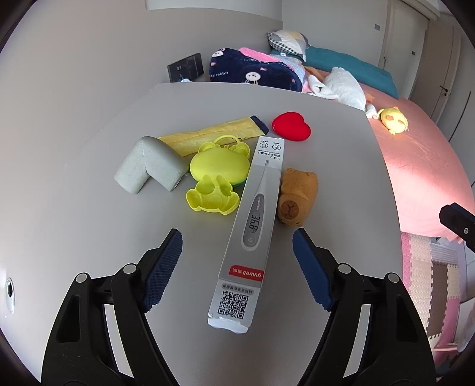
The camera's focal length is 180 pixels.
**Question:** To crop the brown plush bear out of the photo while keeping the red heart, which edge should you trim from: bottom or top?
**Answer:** bottom

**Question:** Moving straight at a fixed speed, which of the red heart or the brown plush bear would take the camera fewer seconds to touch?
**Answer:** the brown plush bear

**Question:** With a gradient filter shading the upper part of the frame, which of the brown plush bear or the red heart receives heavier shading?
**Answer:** the red heart

